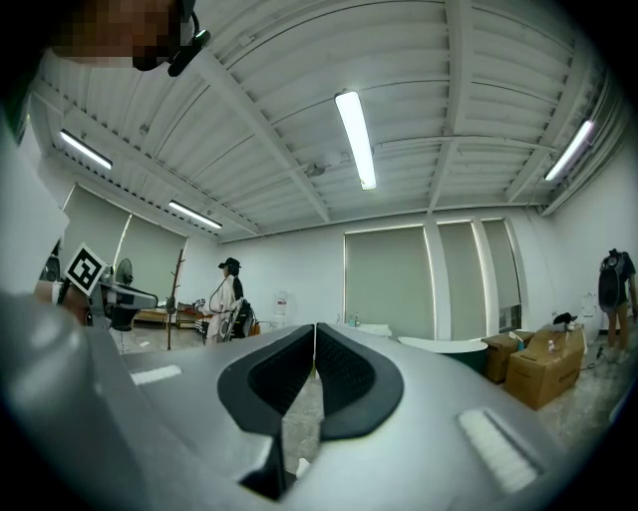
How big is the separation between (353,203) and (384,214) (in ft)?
1.892

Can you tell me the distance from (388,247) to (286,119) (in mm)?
2449

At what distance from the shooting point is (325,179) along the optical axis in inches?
82.27

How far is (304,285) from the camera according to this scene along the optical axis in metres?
2.903

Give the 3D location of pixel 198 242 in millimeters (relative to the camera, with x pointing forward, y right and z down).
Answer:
(3887, -3461, -240)

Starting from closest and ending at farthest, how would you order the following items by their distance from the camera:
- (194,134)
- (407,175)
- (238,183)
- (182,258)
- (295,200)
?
1. (194,134)
2. (407,175)
3. (238,183)
4. (295,200)
5. (182,258)

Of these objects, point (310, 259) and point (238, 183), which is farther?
point (310, 259)

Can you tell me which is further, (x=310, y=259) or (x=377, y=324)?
(x=310, y=259)

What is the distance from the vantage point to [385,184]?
6.778ft

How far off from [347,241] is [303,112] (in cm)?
223.1

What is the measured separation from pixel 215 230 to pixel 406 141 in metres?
4.741

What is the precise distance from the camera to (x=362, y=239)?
2812mm

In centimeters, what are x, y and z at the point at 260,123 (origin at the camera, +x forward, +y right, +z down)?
(116.8, -52.2, -122.9)

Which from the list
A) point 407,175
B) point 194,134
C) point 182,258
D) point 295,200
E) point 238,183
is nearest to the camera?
point 194,134

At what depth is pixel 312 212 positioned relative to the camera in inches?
116.00

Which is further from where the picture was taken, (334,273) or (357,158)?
(334,273)

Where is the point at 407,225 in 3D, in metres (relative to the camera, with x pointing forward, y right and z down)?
(2.496, 1.692, -0.457)

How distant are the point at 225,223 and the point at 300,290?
2560 mm

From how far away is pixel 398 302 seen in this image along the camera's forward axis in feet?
7.257

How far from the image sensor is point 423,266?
2221 millimetres

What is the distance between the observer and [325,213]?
2.661m

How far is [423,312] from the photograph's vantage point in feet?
6.564

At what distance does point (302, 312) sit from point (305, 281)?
596 millimetres
